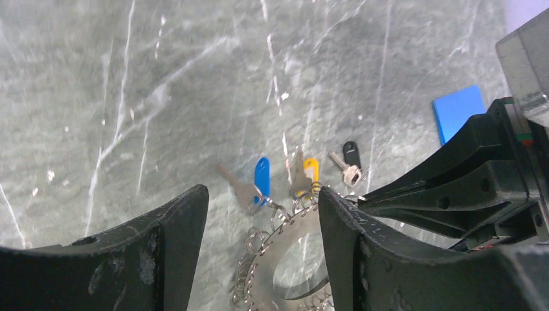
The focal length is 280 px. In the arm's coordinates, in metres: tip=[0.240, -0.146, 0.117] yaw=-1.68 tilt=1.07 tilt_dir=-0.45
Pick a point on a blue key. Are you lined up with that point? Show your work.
Blue key: at (261, 178)
Where the gripper would land if it went straight down: (200, 186)
Error right in the image ≈ 0.059 m
Error up in the image ≈ 0.007 m
Image right, in the arm's axes = (cos(yaw), sin(yaw)) = (cos(-1.68), sin(-1.68)) = (-0.109, -0.994)
Image up, in the arm's axes = (-sin(yaw), cos(yaw)) = (0.994, -0.109)
Move = error right × image right + error up × image up = 0.059 × (-0.109, -0.994) + 0.007 × (0.994, -0.109) = (0.001, -0.059) m
Goal = tip + move = (0.240, -0.146) + (0.001, -0.059) = (0.241, -0.205) m
Distance to move = √(0.001² + (-0.059)²) = 0.059 m
Lined up (within 0.02 m)? 0.059 ≥ 0.02, so no
